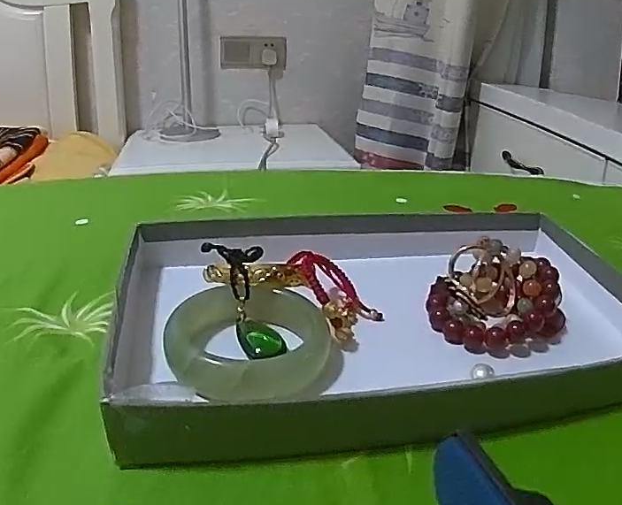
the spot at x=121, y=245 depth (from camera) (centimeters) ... 37.5
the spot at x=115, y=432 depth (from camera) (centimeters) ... 18.2
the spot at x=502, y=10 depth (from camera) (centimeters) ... 93.9
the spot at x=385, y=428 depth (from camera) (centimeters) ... 20.7
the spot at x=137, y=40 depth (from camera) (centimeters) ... 132.3
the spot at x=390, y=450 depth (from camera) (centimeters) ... 21.3
